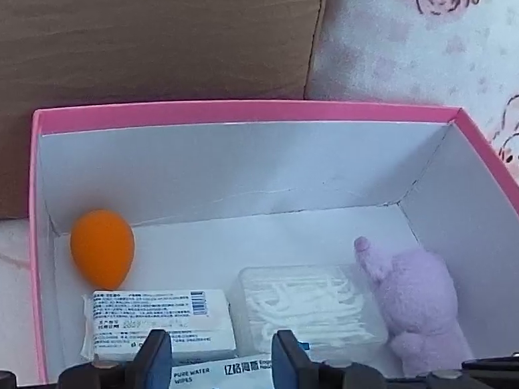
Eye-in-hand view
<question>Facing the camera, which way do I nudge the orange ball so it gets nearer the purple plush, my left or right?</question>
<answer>left</answer>
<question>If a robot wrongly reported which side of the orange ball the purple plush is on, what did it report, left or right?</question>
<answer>left</answer>
